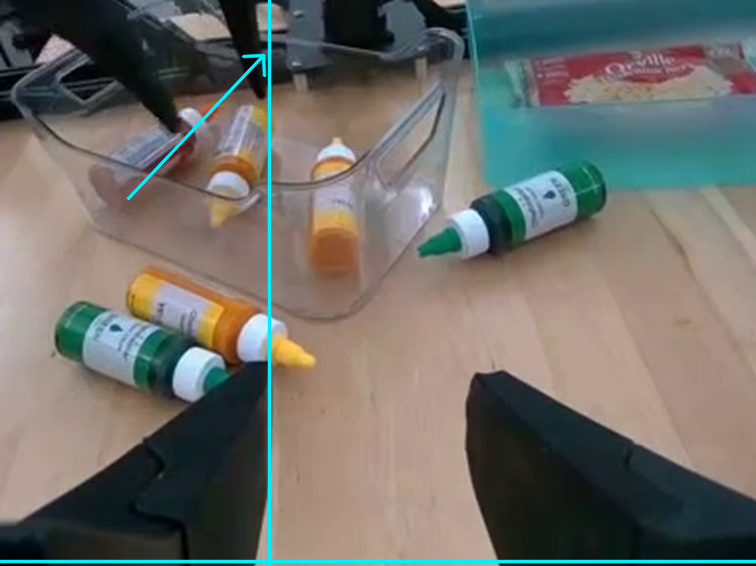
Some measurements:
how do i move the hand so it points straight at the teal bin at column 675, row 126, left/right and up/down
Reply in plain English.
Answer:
Lining the jaws up with the teal bin at column 675, row 126 requires a translation of 8.0 inches to the right and 0.3 inches up.
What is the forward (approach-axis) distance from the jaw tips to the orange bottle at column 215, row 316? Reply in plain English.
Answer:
Looking down the gripper's axis, the fingertips are behind the orange bottle at column 215, row 316 by 8.6 inches.
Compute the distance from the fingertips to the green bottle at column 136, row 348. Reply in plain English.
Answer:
The green bottle at column 136, row 348 is located 9.9 inches from the end effector's fingertips.
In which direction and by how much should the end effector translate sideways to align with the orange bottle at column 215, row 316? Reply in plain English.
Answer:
The side-to-side move that centers the gripper on the orange bottle at column 215, row 316 is 2.5 inches to the left.
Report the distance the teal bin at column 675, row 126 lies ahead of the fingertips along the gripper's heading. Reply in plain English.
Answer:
Only counting the approach direction, the teal bin at column 675, row 126 is forward of the fingertip plane by 11.6 inches.
